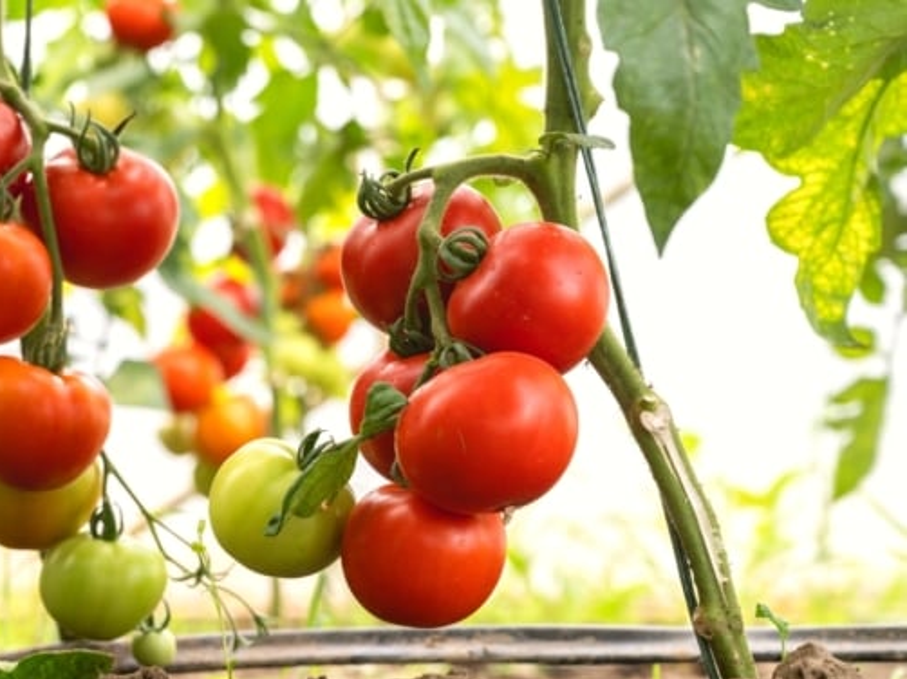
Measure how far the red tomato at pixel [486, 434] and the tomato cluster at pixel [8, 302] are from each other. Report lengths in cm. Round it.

Around 22 cm.

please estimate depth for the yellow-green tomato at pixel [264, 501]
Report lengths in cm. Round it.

Approximately 92 cm.

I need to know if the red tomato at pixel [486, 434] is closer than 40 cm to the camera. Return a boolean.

false

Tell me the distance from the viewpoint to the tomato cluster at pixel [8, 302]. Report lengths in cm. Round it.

The depth is 96 cm.

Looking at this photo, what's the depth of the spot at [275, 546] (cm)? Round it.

Depth: 93 cm.

